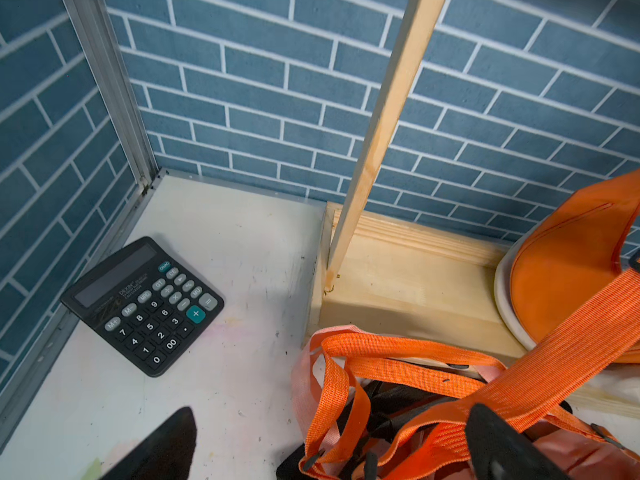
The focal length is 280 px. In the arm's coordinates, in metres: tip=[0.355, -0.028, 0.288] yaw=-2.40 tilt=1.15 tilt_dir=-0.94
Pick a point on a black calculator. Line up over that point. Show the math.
Black calculator: pixel (139, 298)
Where the gripper would land: (271, 460)
Gap right in the image ~ -0.184 m
Gap up in the image ~ 0.153 m
Image right, in the arm's axes = (cos(yaw), sin(yaw)) = (cos(-2.40), sin(-2.40)) = (-0.737, -0.675)
Image up, in the arm's axes = (-sin(yaw), cos(yaw)) = (0.675, -0.737)
Move = gap right * image right + gap up * image up = -0.184 * (-0.737, -0.675) + 0.153 * (0.675, -0.737) = (0.239, 0.011) m
Goal = tip + move = (0.355, -0.028) + (0.239, 0.011) = (0.594, -0.017) m
Length of the move = sqrt(0.239**2 + 0.011**2) = 0.239 m
Already lined up (within 0.02 m)? 0.239 >= 0.02, so no
